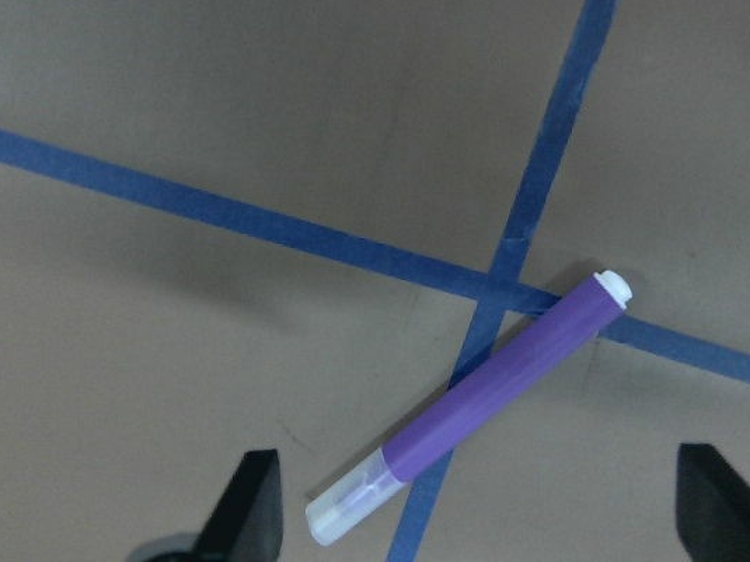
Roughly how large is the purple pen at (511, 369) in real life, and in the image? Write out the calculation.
Physical span ≈ 13.5 cm
Edge pixels: (311, 529), (624, 280)
Span in the image = √((624 − 311)² + (529 − 280)²) = 400 px
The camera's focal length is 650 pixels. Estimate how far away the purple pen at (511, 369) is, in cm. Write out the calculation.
Distance from the camera = focal length × physical span ÷ span in the image = 650 × 13.5 ÷ 400 = 21.9 cm
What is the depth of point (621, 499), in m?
0.229
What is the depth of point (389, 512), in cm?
22.7
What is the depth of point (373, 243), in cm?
20.6
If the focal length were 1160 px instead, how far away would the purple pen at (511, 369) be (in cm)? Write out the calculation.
Distance from the camera = focal length × physical span ÷ span in the image = 1160 × 13.5 ÷ 400 = 39.1 cm
